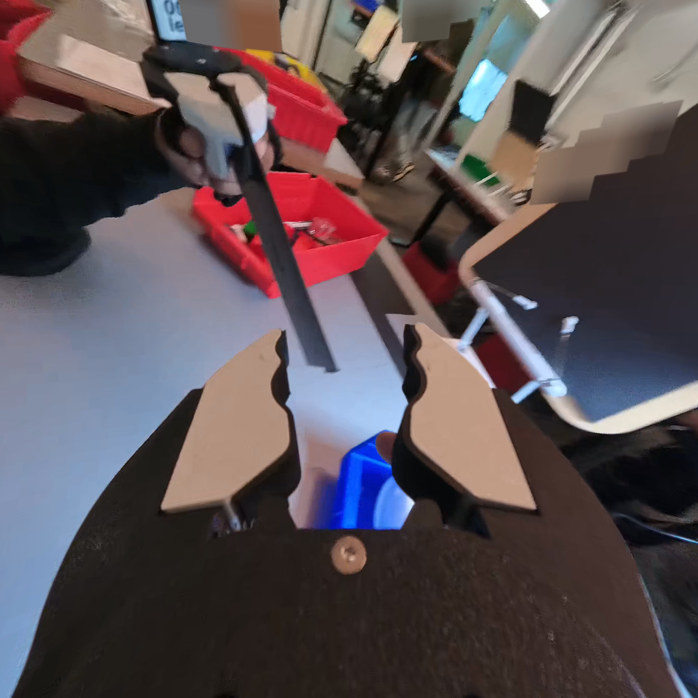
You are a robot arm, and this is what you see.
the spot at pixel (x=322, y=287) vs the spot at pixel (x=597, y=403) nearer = spot at pixel (x=597, y=403)
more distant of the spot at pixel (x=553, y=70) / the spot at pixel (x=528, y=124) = spot at pixel (x=553, y=70)
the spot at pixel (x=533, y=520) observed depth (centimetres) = 5.8
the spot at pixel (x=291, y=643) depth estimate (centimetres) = 4.0
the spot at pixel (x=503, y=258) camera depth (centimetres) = 46.7
